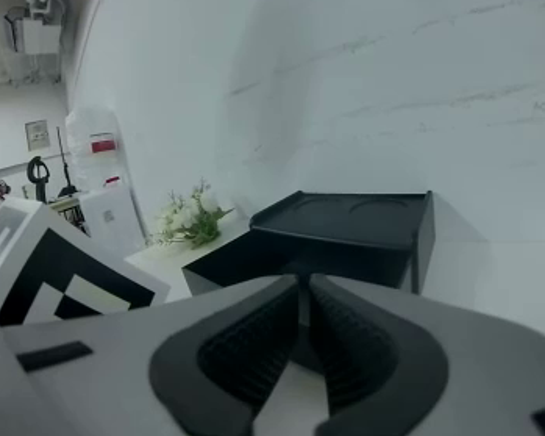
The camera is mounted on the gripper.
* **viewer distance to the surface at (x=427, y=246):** 24 centimetres
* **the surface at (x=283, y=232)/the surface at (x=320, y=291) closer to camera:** the surface at (x=320, y=291)
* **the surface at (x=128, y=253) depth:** 129 centimetres
